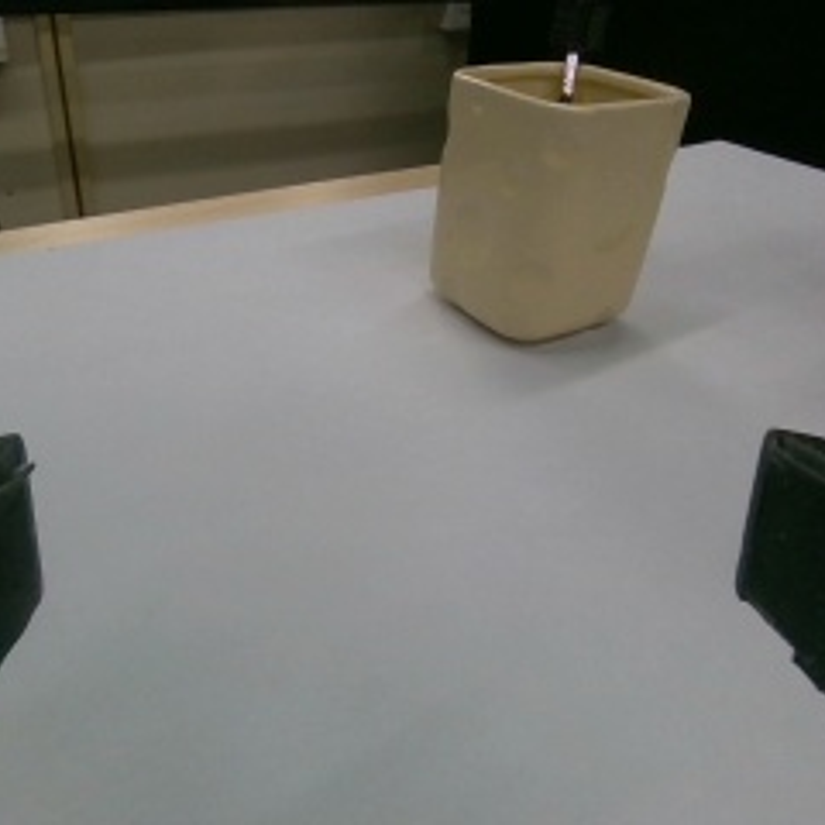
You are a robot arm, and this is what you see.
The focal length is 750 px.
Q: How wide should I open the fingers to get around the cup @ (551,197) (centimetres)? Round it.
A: 10
